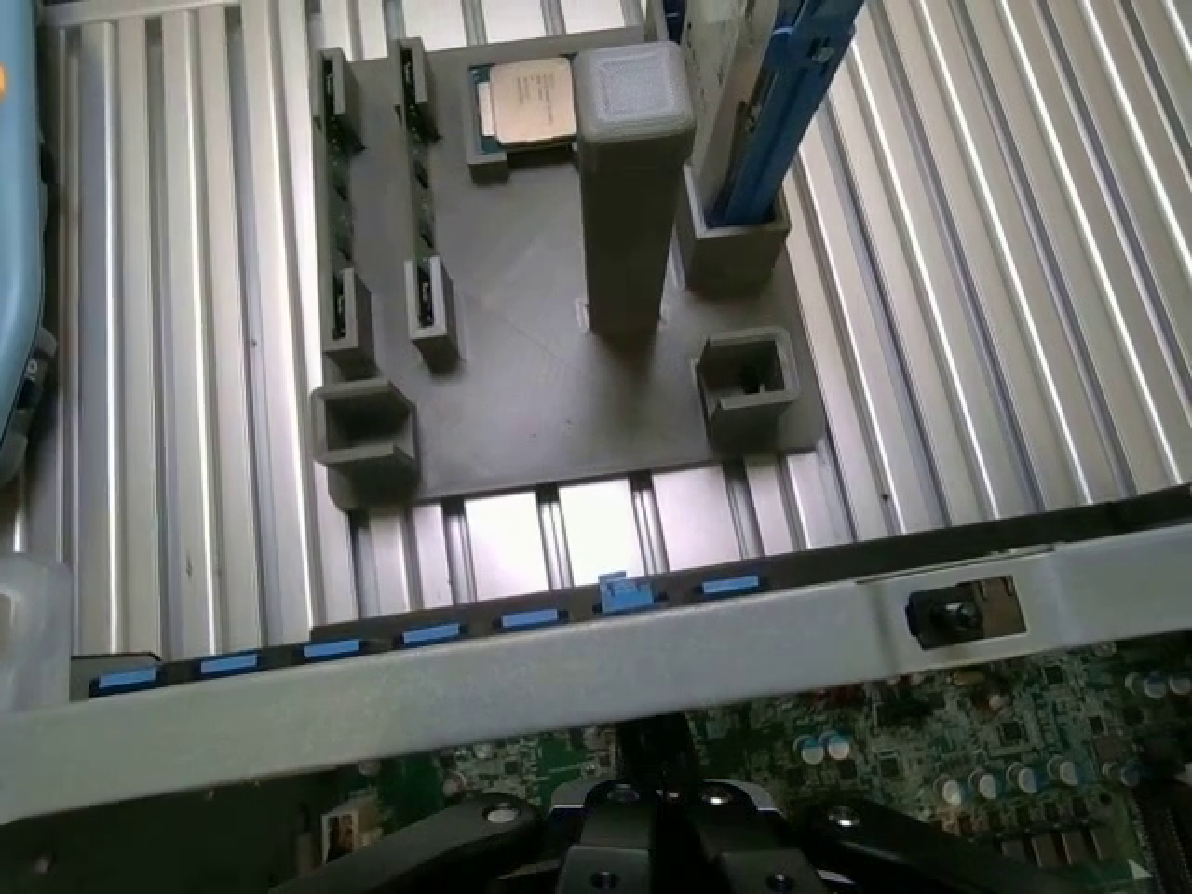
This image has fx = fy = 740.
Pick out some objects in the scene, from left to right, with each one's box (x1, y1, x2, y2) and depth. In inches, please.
1. silver metal bar: [0, 525, 1192, 823]; 4.8 in
2. silver metal bar: [73, 24, 123, 652]; 11.9 in
3. blue plastic part: [95, 667, 158, 691]; 5.6 in
4. silver metal bar: [114, 19, 166, 654]; 12.6 in
5. silver metal bar: [197, 7, 263, 650]; 12.0 in
6. blue plastic part: [199, 652, 259, 676]; 5.7 in
7. blue plastic part: [302, 639, 363, 661]; 5.7 in
8. green circuit board: [354, 635, 1192, 892]; 10.1 in
9. silver metal bar: [464, 494, 548, 602]; 12.0 in
10. silver metal bar: [559, 479, 644, 585]; 12.0 in
11. gray rectangular post: [574, 43, 695, 335]; 7.1 in
12. silver metal bar: [652, 466, 739, 570]; 12.0 in
13. blue plastic part: [710, 0, 864, 227]; 8.0 in

